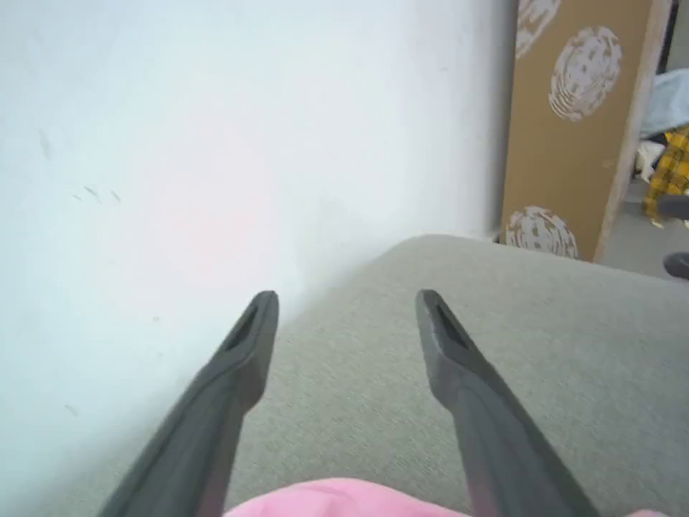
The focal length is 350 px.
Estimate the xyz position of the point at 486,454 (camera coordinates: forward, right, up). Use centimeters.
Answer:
(6.1, 2.5, -3.5)

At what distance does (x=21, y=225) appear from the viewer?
1.065 feet

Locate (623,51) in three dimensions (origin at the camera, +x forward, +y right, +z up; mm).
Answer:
(677, 585, 435)

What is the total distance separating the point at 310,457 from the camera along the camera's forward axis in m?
0.27

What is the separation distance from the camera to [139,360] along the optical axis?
0.44 meters

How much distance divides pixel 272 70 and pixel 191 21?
0.11m

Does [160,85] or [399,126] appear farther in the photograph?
[399,126]

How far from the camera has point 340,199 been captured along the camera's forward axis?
0.60 meters

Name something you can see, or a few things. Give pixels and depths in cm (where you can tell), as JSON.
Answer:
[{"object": "garment", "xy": [333, 499]}, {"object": "brown patterned board", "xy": [570, 129], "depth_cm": 82.4}]

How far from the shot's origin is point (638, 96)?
2.225ft

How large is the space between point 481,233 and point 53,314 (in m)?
0.97

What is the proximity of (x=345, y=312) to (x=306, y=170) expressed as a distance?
9.58 inches

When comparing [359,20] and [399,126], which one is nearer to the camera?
[359,20]

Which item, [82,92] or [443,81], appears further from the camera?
[443,81]

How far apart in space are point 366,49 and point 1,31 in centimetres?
45.0

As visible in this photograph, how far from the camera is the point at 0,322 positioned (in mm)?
333

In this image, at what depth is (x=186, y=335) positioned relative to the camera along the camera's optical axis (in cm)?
47.8

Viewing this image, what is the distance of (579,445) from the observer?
0.23 meters
